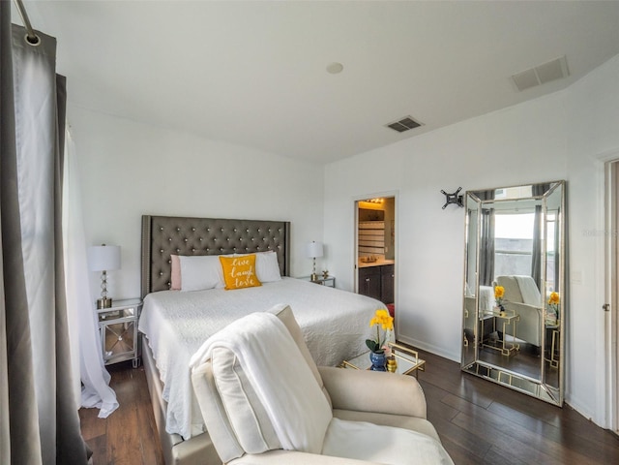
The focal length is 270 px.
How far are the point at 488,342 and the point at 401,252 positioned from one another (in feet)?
4.35

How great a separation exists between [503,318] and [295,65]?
3.02 metres

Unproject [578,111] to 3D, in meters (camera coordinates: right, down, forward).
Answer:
(2.22, -0.99, 2.18)

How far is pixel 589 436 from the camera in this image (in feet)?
6.07

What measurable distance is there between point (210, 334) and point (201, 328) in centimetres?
14

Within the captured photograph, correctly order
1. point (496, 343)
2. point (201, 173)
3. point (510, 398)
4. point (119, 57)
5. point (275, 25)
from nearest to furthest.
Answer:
point (275, 25)
point (119, 57)
point (510, 398)
point (496, 343)
point (201, 173)

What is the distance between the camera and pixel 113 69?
207 cm

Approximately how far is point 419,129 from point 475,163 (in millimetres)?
744

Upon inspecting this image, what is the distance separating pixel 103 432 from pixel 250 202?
9.23 feet

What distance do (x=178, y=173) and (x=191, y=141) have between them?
45cm

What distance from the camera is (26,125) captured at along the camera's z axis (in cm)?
120

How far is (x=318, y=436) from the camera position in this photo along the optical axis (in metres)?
1.10

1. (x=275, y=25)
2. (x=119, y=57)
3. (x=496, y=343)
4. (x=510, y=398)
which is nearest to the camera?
(x=275, y=25)

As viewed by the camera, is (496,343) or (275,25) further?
(496,343)

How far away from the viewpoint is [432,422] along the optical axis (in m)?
1.99

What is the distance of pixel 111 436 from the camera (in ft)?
5.95

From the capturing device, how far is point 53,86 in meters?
1.29

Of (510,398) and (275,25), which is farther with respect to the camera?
(510,398)

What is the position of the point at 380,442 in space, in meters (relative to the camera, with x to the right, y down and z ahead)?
(0.31, 0.90, 1.14)

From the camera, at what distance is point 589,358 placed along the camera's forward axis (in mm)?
2078

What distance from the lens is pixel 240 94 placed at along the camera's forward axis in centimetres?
240

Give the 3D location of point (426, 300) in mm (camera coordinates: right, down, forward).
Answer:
(1431, 837, 3256)
